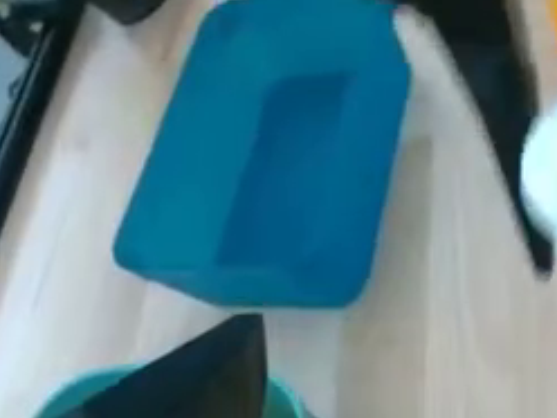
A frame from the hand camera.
Range to pixel <459, 365>?
Answer:
The estimated depth of pixel <459, 365> from the camera is 33.3cm.
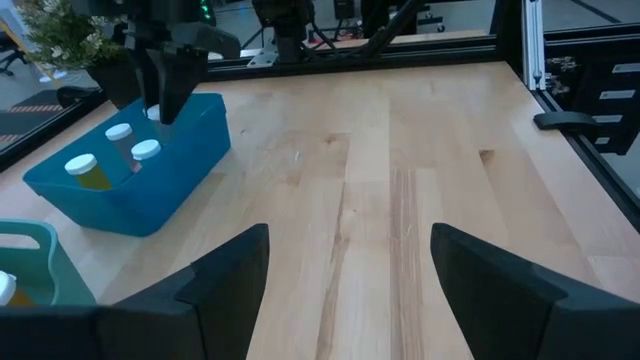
Range to pixel <194, 149>?
Answer:
The estimated depth of pixel <194, 149> from the camera is 34.7cm.
